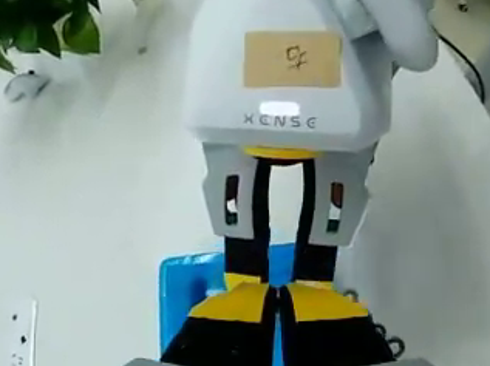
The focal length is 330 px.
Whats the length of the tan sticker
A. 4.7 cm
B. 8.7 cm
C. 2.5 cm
C
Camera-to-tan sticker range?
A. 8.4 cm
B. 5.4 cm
A
